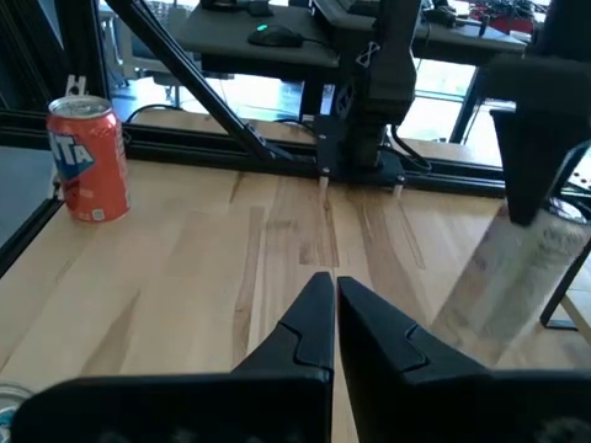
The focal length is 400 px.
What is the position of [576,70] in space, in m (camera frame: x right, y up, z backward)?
(0.122, 0.065, -0.168)

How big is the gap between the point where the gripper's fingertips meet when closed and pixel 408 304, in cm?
31.3

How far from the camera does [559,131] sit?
0.216 m

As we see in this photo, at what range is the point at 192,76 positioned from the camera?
0.492 m

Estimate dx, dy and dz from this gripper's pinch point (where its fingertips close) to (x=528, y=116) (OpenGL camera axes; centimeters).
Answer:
(11.9, 7.9, -11.4)

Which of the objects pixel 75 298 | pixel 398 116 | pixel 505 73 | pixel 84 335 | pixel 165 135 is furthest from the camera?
pixel 165 135

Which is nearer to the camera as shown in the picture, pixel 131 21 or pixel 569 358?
pixel 569 358

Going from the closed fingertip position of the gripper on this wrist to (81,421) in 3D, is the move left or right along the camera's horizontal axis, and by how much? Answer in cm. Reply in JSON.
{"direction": "left", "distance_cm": 3.2}

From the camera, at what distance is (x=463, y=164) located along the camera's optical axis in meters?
0.641

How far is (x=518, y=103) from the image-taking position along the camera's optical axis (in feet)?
0.606

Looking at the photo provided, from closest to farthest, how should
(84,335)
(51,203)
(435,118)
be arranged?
(84,335) < (51,203) < (435,118)

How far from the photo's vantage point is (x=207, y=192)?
520 mm

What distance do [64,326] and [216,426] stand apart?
35.7cm

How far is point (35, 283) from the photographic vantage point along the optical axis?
36.5 centimetres

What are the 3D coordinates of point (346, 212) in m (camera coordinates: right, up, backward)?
(0.067, 0.012, -0.521)

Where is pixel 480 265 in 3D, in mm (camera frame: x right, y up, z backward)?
(124, -29, -263)

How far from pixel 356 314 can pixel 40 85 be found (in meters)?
3.162

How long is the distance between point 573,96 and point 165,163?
50.2 cm

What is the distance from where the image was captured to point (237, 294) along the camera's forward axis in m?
0.384

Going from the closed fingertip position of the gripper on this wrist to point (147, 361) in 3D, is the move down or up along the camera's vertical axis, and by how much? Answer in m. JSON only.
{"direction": "down", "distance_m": 0.092}

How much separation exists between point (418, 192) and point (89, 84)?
1.528 ft

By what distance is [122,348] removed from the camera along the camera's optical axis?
1.057 ft

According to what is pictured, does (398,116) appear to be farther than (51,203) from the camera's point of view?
Yes

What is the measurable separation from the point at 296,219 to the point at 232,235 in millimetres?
85

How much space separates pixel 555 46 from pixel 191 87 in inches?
15.80

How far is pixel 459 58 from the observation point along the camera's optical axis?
35.51 inches

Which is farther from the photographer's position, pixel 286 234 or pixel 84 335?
pixel 286 234
